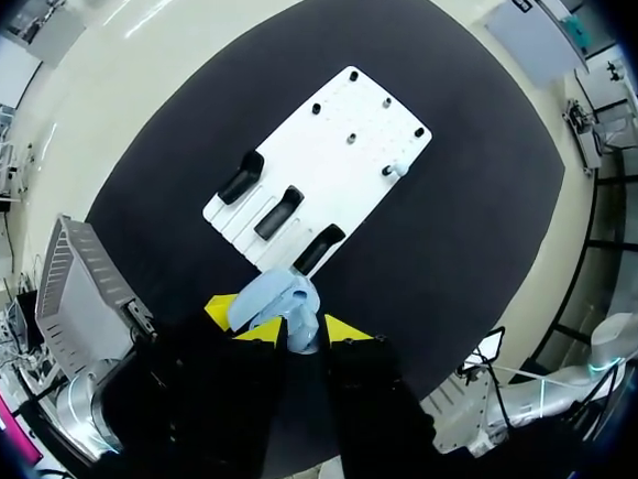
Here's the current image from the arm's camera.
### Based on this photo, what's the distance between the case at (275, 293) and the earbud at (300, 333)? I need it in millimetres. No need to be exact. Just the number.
23

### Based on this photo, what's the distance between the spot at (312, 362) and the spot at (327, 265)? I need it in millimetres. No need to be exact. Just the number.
139

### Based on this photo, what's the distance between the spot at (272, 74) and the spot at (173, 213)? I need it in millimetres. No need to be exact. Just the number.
240

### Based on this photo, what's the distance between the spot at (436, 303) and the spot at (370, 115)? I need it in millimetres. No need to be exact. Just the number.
277

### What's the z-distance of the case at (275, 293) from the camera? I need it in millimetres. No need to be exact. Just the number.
111

